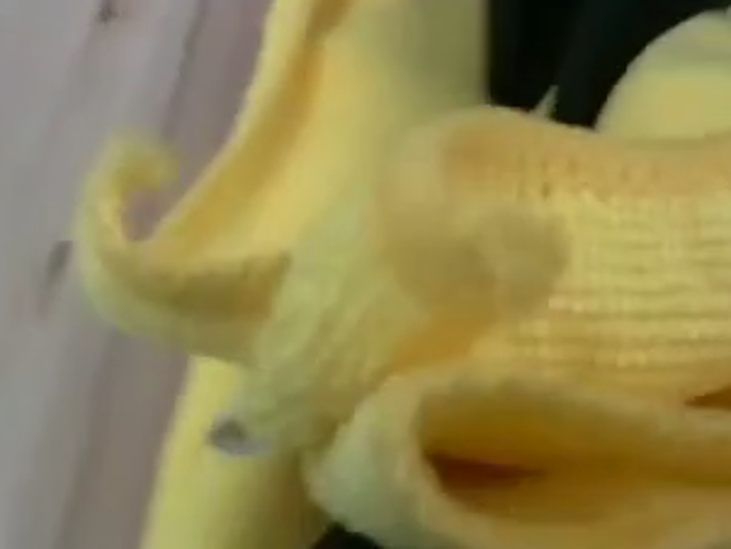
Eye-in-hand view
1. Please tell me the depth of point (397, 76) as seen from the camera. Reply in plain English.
137 millimetres, roughly.
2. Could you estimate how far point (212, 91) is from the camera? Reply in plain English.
It's 180 millimetres away.
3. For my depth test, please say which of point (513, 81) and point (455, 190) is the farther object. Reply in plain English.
The more distant is point (513, 81).
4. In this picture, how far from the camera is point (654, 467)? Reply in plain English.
Its depth is about 76 millimetres.
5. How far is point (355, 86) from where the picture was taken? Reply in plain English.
It's 136 millimetres away.
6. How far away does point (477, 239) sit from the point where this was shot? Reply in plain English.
It's roughly 74 millimetres from the lens.
